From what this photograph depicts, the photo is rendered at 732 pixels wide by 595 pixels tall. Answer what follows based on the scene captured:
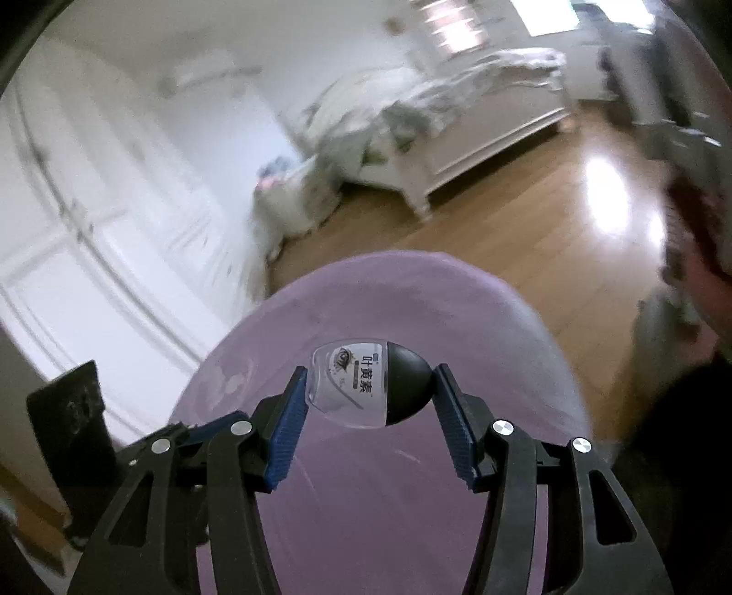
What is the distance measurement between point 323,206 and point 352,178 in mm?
414

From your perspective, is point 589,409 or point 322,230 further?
point 322,230

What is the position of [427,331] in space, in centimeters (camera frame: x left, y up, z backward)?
(-5.4, -2.4, -24.9)

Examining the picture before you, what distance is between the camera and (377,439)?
0.658 feet

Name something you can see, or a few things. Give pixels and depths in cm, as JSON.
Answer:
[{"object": "small capsule pack", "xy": [366, 388], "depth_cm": 10.8}]

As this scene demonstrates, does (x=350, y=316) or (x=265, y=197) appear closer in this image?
(x=350, y=316)

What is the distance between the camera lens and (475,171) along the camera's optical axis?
178.3 cm

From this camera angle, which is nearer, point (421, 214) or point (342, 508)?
point (342, 508)

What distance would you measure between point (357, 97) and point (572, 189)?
8.857 feet

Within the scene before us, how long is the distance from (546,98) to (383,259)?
226.9cm

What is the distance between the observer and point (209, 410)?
1.128 ft

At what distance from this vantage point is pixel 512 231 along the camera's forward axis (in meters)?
1.161

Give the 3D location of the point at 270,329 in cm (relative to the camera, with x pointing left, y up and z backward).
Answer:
(14.8, -3.7, -41.1)

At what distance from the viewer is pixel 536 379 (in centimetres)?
16.1

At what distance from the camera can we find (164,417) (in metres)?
0.543

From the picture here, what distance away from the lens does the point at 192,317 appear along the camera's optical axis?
0.902 m

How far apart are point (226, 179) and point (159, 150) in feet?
3.070

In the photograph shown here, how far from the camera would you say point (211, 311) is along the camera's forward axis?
1.074 m
